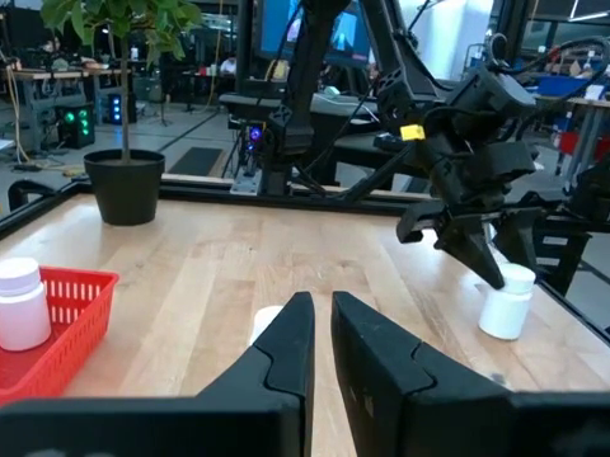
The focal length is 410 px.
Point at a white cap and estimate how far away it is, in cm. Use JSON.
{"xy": [15, 272], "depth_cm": 31.6}
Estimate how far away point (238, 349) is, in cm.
37.3
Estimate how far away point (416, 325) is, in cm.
43.0
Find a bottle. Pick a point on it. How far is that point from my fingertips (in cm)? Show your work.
Where the fingertips would meet: at (318, 305), depth ≈ 11.0 cm
Bottle: at (20, 317), depth ≈ 32.6 cm
Ahead = object depth − fingertip depth = 32.6 − 11.0 = 21.6 cm
Right of the fingertips ≈ -21.7 cm
Down from the fingertips ≈ 4.9 cm
Straight-line distance = √(ahead² + right² + down²) = √(21.6² + (-21.7)² + 4.9²) = 31.0 cm
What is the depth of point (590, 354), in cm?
39.9
